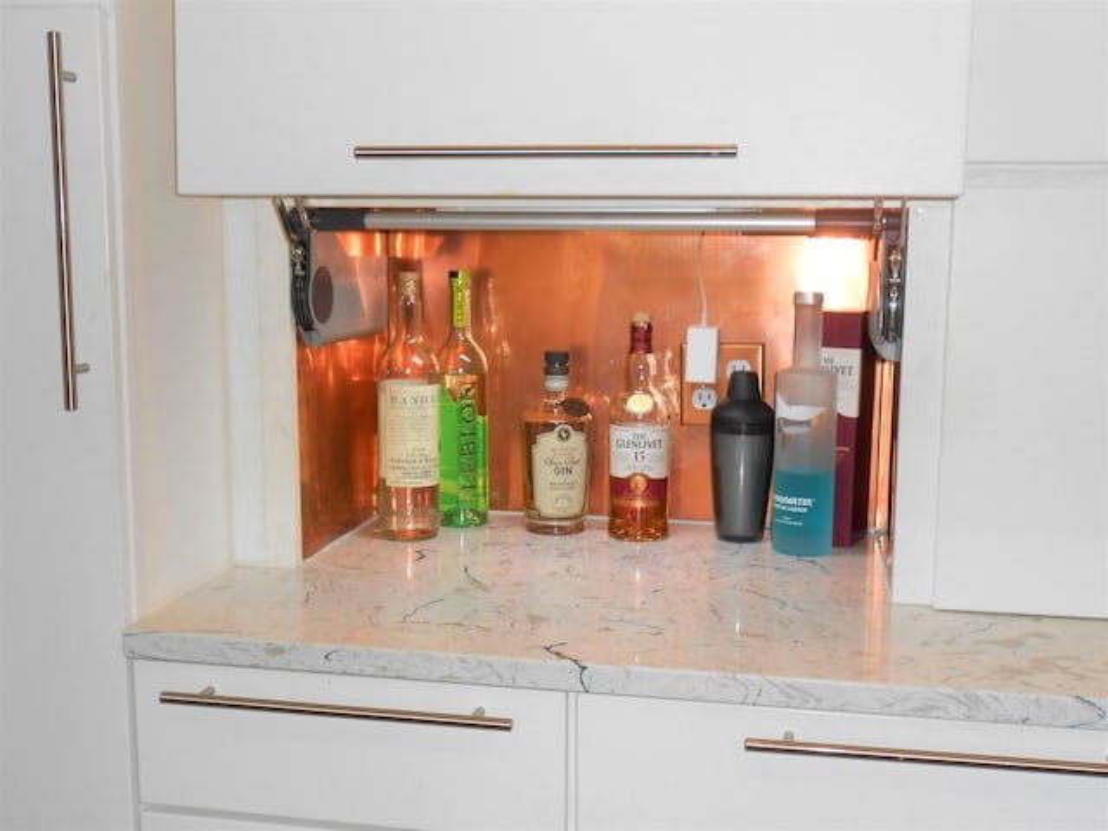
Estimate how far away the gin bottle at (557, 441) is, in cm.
175.6
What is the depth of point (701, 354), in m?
1.716
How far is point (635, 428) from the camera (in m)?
1.720
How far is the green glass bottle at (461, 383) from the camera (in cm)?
179.1
